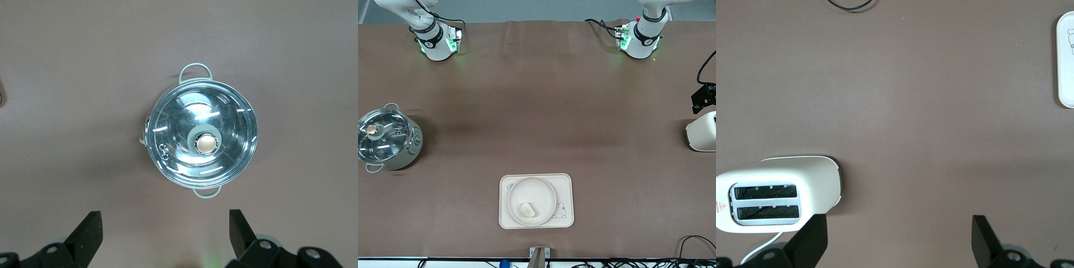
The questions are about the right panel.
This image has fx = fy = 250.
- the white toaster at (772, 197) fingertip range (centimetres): 43.3
